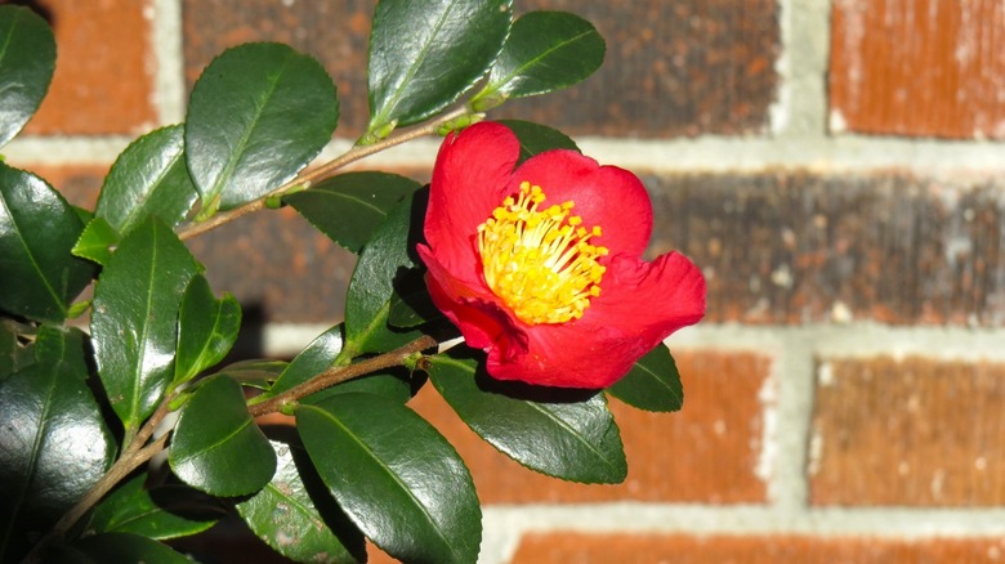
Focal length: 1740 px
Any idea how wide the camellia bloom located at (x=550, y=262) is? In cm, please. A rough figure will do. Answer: Probably around 6 cm.
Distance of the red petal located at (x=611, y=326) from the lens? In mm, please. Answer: That's 388 mm.
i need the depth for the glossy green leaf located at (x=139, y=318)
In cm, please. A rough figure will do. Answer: The depth is 38 cm.
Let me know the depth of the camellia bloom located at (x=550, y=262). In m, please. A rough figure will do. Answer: About 0.41 m.
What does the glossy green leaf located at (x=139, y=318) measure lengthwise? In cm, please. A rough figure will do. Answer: close to 5 cm
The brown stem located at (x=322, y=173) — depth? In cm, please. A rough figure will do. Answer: Its depth is about 42 cm.
